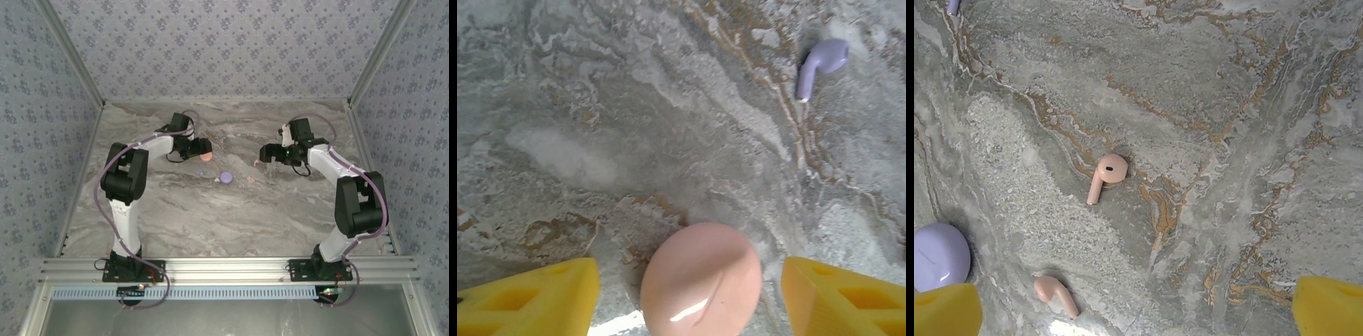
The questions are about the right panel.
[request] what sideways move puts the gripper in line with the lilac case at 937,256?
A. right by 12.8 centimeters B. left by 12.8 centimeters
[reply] B. left by 12.8 centimeters
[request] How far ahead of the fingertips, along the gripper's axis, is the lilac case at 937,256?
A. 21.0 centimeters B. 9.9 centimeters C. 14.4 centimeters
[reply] B. 9.9 centimeters
